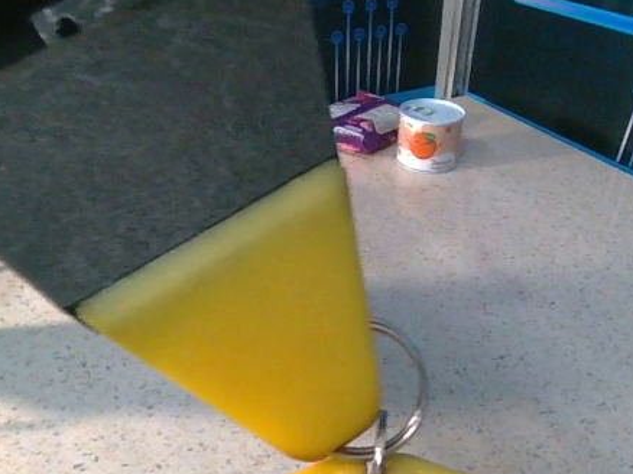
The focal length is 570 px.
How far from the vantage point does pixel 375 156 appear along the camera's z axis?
27.14 inches

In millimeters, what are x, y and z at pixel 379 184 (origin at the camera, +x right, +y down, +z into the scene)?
(71, -58, 631)

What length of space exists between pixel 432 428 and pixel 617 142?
0.525 meters

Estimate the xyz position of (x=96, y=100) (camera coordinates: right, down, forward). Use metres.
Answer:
(-0.024, -0.015, 0.064)

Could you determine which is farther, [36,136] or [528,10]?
[528,10]

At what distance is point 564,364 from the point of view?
0.394 metres

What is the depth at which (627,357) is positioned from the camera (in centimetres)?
39.7

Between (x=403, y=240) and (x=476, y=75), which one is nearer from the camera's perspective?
(x=403, y=240)

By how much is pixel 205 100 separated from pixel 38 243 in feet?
0.079

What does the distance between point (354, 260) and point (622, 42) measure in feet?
2.422

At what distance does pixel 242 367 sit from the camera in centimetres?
6.9

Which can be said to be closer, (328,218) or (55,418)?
(328,218)

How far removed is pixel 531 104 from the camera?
0.813 meters

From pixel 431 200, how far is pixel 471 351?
227 millimetres

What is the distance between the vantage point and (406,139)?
2.114 feet

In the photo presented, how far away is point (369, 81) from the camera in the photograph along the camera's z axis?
2.871 feet

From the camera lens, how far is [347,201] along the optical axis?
6.7 centimetres
